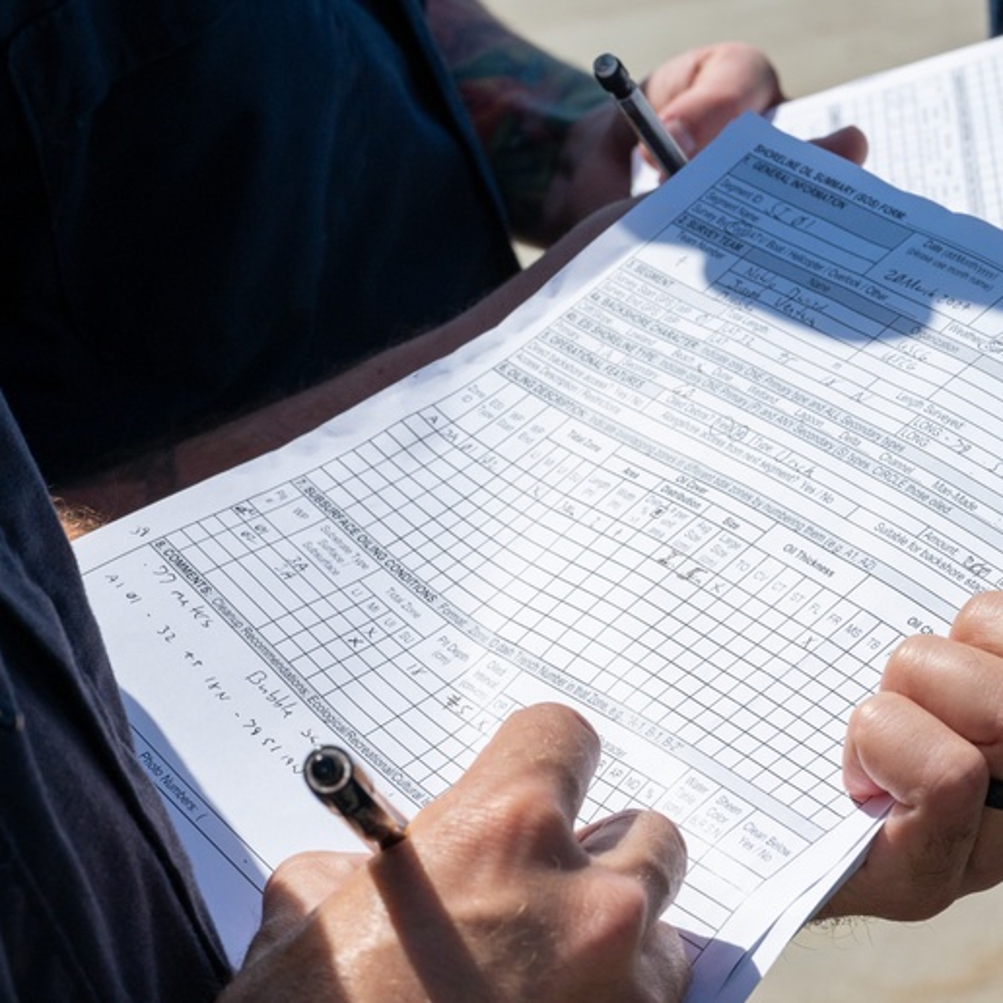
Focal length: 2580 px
is the black pen at x=638, y=113 closer than 540 mm to the camera
No.
Tell me if the spot at pixel x=739, y=953 is beyond 350 mm from the camera.
Yes.
How much is the distance from the printed form at x=669, y=527 to the spot at pixel x=32, y=339 in mm? Roughly is fine. Just the number.
188
